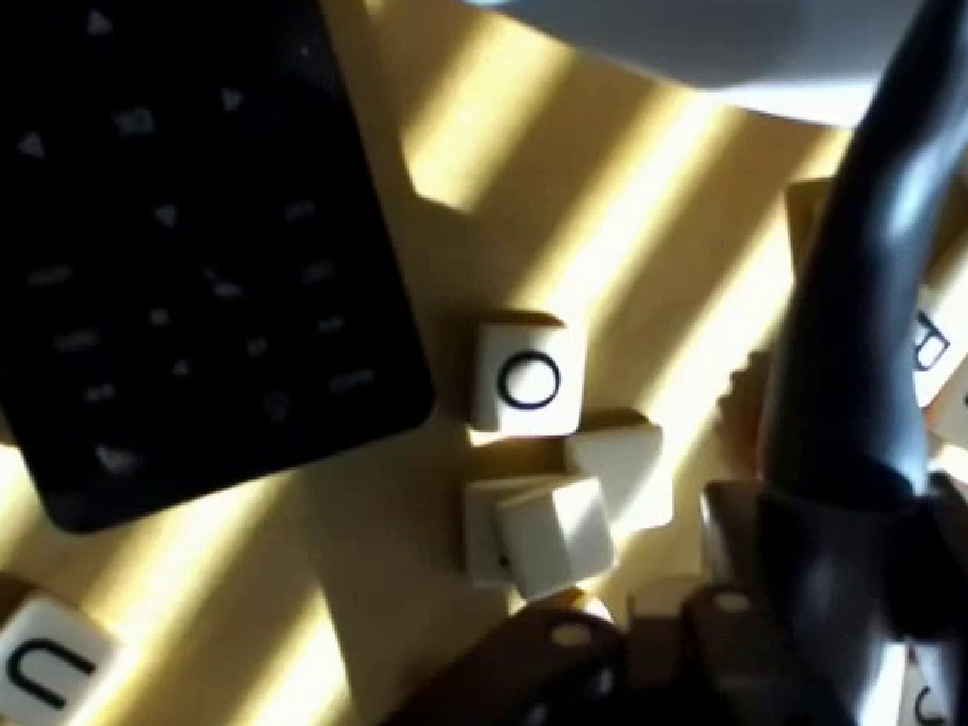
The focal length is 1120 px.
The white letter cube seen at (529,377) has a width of 2 cm.
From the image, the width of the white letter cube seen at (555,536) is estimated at 2 cm.
